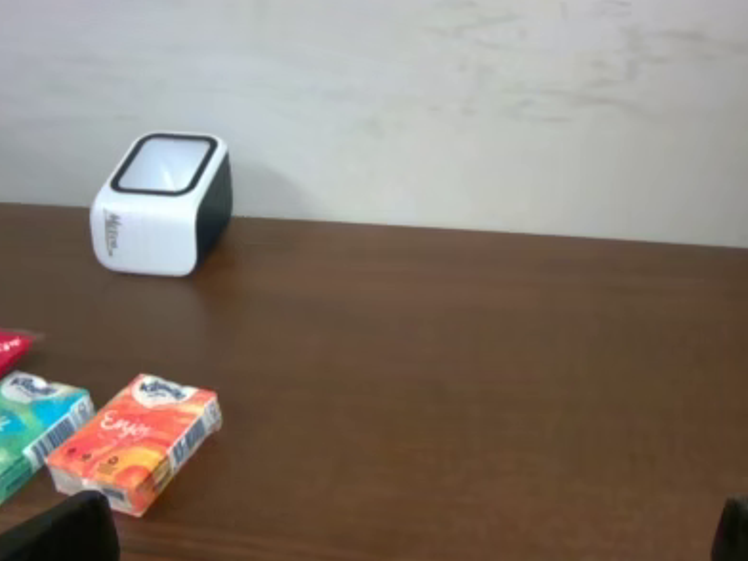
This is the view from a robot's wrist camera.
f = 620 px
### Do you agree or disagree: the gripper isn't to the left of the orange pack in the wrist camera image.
agree

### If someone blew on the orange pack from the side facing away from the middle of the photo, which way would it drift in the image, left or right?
right

